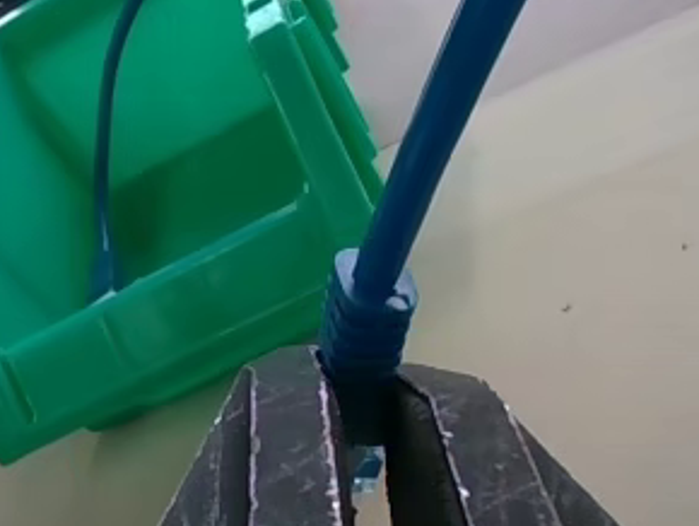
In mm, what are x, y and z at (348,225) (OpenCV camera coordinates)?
(-1, -9, 228)

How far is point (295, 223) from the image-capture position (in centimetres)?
22.9

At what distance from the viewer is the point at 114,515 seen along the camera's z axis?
25.3 centimetres

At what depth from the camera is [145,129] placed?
344 millimetres

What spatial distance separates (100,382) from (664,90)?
170 mm

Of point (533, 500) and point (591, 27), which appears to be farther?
point (591, 27)

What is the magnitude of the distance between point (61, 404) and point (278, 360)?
0.520 ft

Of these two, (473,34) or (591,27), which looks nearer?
(473,34)

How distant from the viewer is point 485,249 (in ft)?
0.845

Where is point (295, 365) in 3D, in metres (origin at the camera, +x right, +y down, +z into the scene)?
(-0.006, 0.010, 0.096)

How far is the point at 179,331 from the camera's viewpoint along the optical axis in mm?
236

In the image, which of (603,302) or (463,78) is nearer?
(463,78)

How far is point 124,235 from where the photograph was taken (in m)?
0.329

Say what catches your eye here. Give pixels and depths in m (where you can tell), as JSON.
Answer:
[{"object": "darker blue cable", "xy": [109, 90]}, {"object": "bin", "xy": [128, 355], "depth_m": 0.237}]

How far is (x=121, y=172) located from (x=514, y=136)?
0.147m

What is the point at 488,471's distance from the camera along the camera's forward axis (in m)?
0.077

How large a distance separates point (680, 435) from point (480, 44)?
5.13 inches

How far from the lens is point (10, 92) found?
31.6 centimetres
